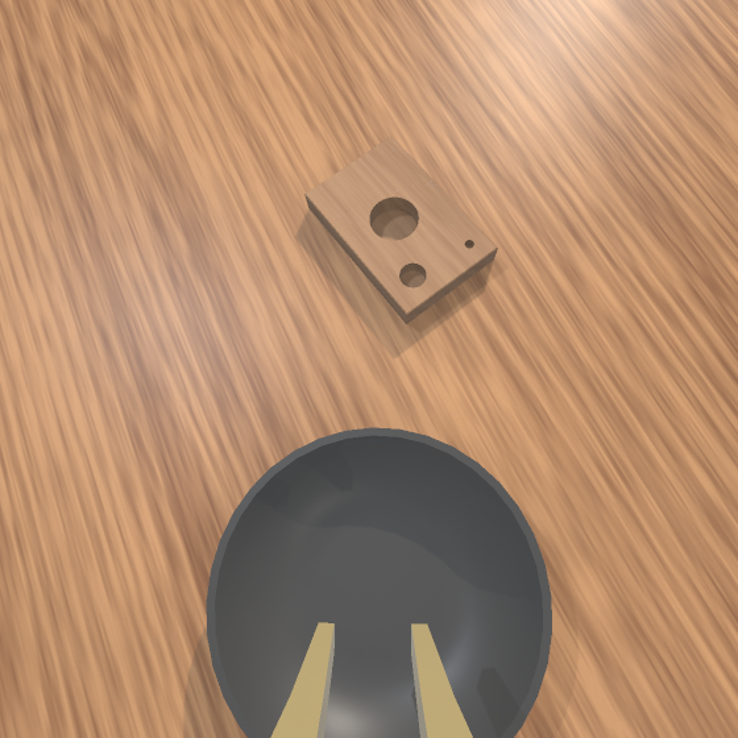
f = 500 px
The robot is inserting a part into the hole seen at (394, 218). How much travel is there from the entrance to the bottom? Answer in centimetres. 1.0 centimetres.
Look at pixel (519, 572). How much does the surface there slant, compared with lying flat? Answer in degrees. 52 deg.
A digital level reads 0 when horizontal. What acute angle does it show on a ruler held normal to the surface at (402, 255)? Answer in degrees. 90 deg.
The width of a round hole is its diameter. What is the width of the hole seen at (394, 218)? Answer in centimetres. 2.2 centimetres.
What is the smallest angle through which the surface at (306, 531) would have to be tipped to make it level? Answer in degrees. 21 deg.
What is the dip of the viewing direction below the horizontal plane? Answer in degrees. 74 deg.
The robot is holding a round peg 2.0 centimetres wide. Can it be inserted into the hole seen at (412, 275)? No.
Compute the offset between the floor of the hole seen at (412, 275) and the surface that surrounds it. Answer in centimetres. 0.7 centimetres.
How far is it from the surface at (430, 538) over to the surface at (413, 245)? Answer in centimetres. 12.3 centimetres.
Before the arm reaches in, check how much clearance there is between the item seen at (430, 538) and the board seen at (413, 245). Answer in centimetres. 5.3 centimetres.
